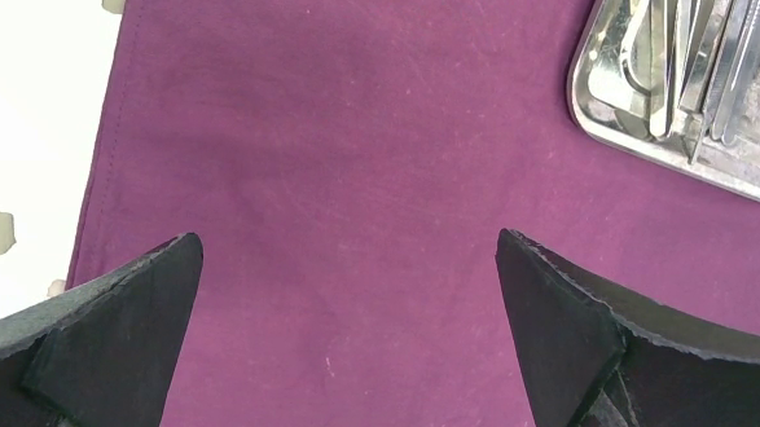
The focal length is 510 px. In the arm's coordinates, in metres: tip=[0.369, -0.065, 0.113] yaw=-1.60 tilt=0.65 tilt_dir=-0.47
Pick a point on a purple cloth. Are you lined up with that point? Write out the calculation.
Purple cloth: at (356, 14)
Where the gripper would land if lowered vertically: (293, 154)
Error right in the image ≈ 0.031 m
Error up in the image ≈ 0.064 m
Image right, in the arm's axes = (cos(yaw), sin(yaw)) = (cos(-1.60), sin(-1.60)) = (-0.029, -1.000)
Image up, in the arm's axes = (-sin(yaw), cos(yaw)) = (1.000, -0.029)
Move = error right × image right + error up × image up = 0.031 × (-0.029, -1.000) + 0.064 × (1.000, -0.029) = (0.063, -0.033) m
Goal = tip + move = (0.369, -0.065) + (0.063, -0.033) = (0.432, -0.098) m
Distance to move = √(0.063² + (-0.033)²) = 0.071 m
Lined up (within 0.02 m)? 0.071 ≥ 0.02, so no
